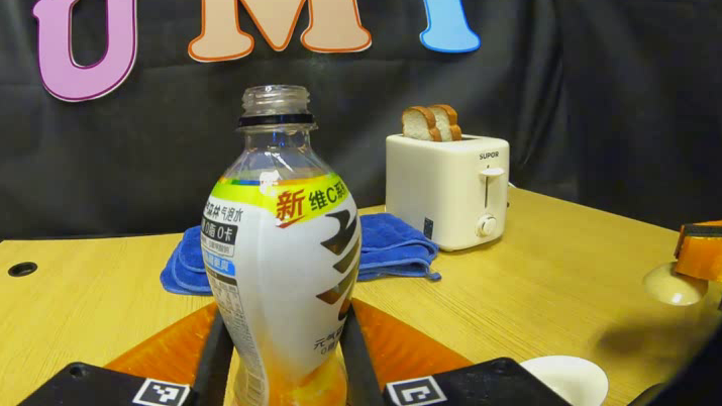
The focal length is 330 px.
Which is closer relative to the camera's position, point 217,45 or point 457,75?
point 217,45

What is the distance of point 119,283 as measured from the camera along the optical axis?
1.074ft

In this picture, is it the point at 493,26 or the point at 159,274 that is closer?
the point at 159,274

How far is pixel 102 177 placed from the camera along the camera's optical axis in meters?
0.464

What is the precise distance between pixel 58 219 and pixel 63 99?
0.281 metres

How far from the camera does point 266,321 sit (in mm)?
102

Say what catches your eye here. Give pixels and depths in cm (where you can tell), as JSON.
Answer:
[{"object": "teacup lid", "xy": [674, 285]}, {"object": "water bottle", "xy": [281, 267]}, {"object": "counter", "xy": [66, 307], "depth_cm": 24.6}]

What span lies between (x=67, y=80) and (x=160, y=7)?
9.69 inches

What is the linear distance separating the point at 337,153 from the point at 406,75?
25.4 centimetres

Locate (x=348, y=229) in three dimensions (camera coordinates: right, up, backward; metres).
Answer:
(-0.004, -0.010, -0.107)

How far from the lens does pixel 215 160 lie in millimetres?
556

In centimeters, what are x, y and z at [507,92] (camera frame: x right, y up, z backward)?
(42.2, 32.0, -78.4)

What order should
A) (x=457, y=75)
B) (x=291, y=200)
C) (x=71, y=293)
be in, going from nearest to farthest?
(x=291, y=200)
(x=71, y=293)
(x=457, y=75)

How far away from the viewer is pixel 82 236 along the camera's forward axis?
474mm

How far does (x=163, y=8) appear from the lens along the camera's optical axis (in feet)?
1.343

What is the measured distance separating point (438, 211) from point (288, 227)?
1.210ft

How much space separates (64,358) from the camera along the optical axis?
0.173m

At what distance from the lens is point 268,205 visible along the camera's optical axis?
95 mm
